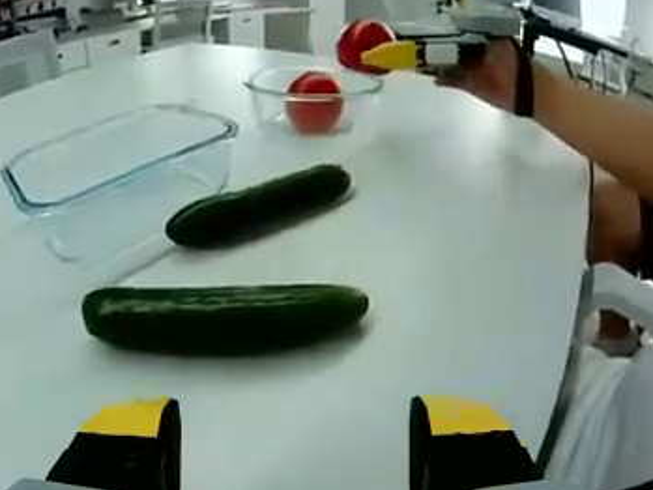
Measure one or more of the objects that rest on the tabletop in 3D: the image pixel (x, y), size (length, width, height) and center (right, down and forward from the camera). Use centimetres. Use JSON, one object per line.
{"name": "green cucumber", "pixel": [217, 320], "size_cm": [15.0, 2.3, 3.2], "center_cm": [-5.4, 4.3, 20.1]}

